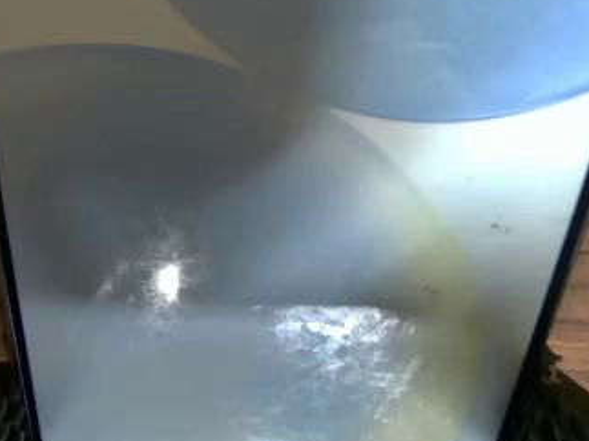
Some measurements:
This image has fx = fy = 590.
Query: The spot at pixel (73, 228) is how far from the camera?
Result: 0.073 meters.
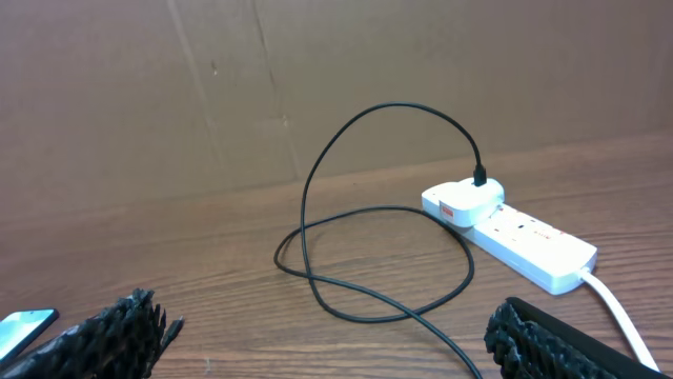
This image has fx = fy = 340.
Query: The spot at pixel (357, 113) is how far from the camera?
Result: 0.589 meters.
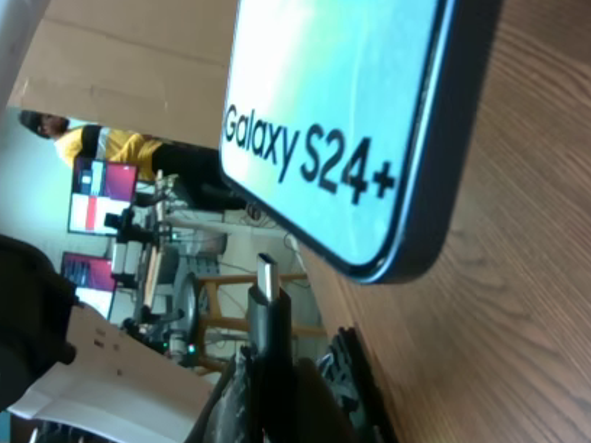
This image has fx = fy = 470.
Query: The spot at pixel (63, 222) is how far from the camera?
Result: 3.655 meters.
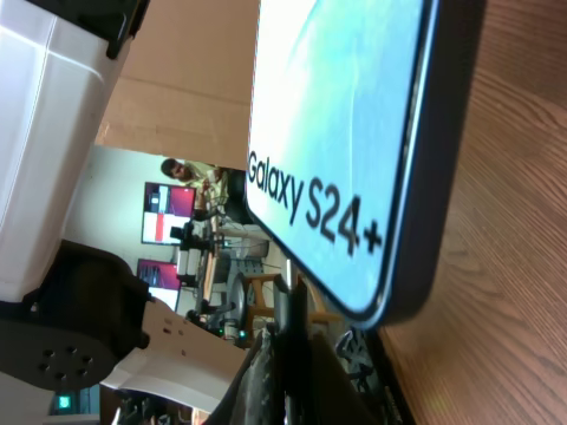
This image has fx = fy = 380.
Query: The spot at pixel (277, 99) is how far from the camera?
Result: 0.092 meters.
